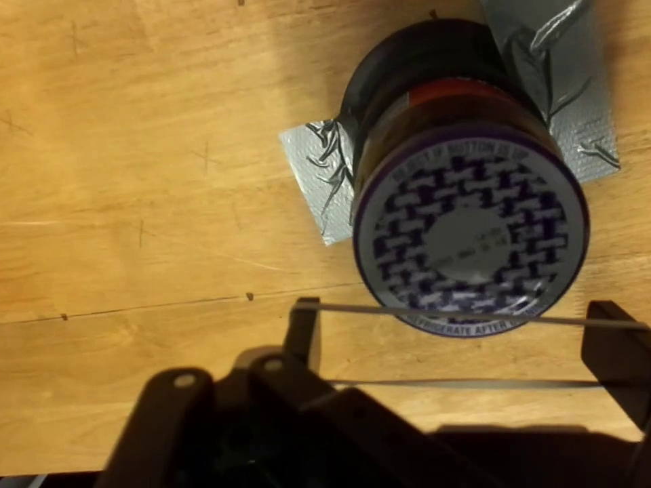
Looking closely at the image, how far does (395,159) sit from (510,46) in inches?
5.68

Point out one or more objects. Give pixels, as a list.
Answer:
- thin pale rubber band (567,320)

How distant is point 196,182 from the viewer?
296 millimetres

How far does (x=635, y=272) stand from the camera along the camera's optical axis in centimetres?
28.1

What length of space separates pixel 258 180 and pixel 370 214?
0.161 metres

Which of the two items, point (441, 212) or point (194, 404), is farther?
point (441, 212)

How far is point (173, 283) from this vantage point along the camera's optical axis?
331mm

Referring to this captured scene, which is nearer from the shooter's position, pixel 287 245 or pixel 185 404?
pixel 185 404

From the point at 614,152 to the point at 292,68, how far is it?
17.3 centimetres

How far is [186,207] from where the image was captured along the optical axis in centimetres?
30.4

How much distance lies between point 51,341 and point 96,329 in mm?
38

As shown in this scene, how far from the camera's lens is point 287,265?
1.025 ft

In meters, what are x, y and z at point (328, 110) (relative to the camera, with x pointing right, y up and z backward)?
(0.002, 0.071, -0.266)

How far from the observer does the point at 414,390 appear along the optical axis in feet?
1.142

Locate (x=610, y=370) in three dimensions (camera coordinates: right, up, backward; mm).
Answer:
(83, -37, -139)

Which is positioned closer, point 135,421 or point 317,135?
point 135,421

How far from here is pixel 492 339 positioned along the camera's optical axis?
0.317 m

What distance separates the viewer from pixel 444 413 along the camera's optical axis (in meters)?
0.354
